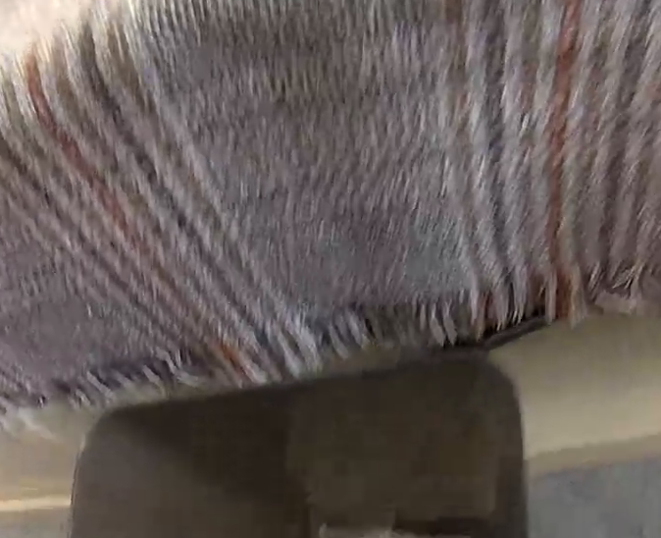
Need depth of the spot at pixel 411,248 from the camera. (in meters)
0.180 meters
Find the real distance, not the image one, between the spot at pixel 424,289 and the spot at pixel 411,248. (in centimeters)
2.1 centimeters
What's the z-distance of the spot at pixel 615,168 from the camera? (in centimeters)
14.9 centimeters
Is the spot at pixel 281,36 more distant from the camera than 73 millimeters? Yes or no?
yes
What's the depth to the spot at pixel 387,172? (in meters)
0.155 meters
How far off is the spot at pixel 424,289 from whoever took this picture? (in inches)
7.7 inches
